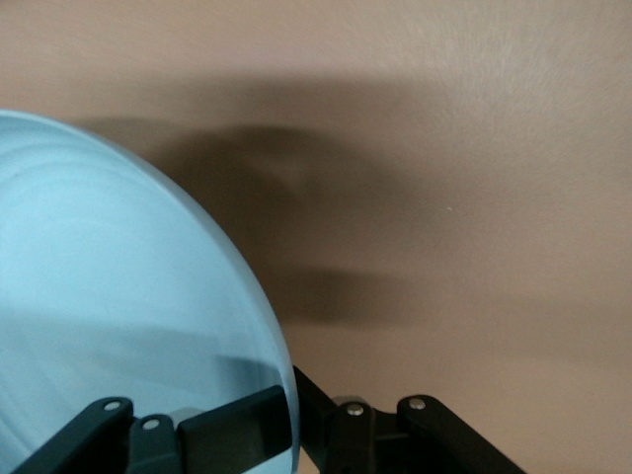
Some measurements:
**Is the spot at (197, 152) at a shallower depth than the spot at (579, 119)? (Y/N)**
N

